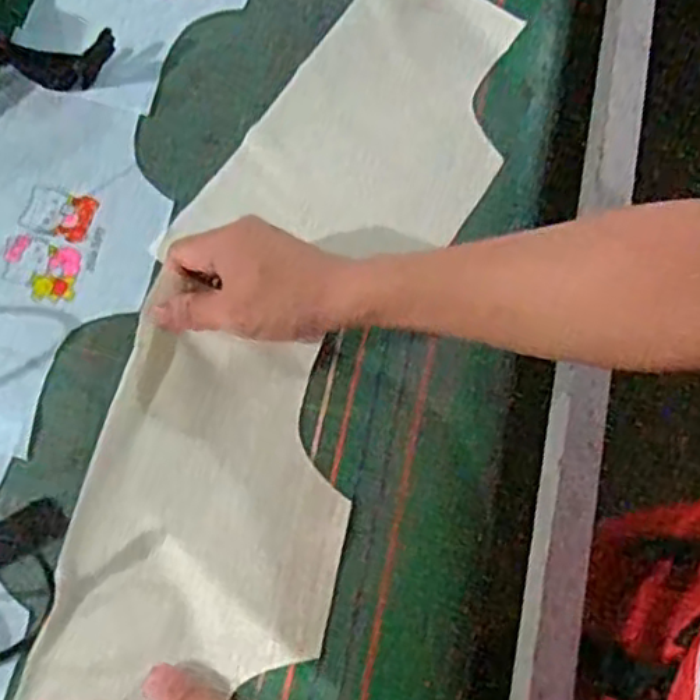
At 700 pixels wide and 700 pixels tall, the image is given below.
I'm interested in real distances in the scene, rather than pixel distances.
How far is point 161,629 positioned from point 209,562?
0.049 metres

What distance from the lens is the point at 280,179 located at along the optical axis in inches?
24.01

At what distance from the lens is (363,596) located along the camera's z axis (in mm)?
529

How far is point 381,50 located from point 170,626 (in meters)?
0.441

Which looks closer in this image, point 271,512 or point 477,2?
point 271,512

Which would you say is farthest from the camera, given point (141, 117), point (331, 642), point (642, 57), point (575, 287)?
point (642, 57)

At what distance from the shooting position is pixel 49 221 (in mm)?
588

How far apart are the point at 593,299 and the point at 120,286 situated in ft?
1.010

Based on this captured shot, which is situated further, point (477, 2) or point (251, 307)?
point (477, 2)

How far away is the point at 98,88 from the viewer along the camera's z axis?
624 millimetres

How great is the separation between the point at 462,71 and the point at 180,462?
35.9 centimetres

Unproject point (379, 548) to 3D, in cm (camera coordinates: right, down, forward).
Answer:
(1.9, 12.8, 54.0)

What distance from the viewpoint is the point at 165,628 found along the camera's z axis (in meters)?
0.503

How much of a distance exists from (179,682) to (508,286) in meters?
0.290

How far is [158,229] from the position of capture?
0.591 meters

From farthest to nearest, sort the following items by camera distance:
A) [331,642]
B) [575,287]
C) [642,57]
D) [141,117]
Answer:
[642,57], [141,117], [331,642], [575,287]

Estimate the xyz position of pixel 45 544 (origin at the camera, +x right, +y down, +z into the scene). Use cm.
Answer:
(-18.9, 12.1, 51.5)

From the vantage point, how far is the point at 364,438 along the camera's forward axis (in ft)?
1.797

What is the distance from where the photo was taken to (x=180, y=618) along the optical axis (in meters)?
0.507

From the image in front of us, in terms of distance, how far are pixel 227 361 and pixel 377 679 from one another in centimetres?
22.1

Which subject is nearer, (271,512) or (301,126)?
(271,512)

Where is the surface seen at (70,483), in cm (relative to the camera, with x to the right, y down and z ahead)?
(-17.9, 8.6, 53.4)

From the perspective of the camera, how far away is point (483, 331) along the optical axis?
49.6cm
